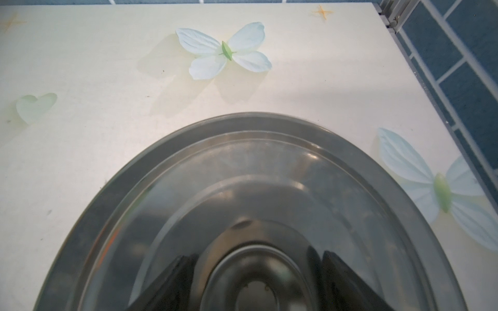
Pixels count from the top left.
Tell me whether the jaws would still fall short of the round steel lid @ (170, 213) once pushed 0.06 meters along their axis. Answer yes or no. no
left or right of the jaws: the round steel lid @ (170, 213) left
